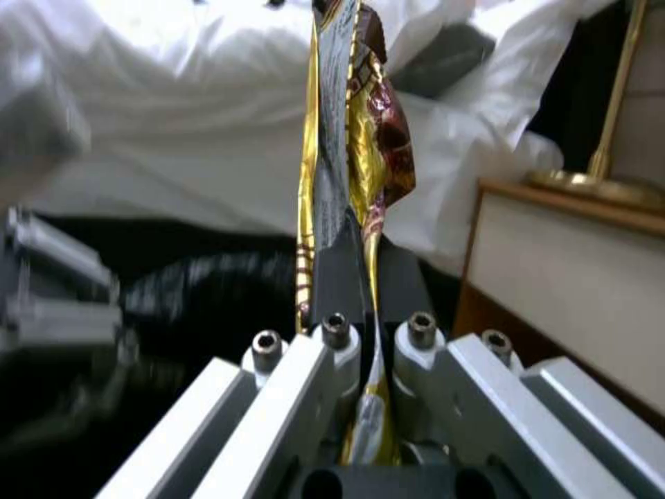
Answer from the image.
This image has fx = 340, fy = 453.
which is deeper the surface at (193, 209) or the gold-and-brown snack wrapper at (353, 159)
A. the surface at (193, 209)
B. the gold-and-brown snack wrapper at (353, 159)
A. the surface at (193, 209)
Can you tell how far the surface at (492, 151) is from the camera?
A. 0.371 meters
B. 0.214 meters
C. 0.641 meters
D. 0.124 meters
C. 0.641 meters
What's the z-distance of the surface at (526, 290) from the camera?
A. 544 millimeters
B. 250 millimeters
A. 544 millimeters
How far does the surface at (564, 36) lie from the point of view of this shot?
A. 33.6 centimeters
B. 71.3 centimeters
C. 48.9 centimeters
B. 71.3 centimeters
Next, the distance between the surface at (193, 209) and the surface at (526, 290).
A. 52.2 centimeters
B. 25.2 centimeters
A. 52.2 centimeters
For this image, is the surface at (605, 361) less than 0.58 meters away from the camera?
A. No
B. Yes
B. Yes
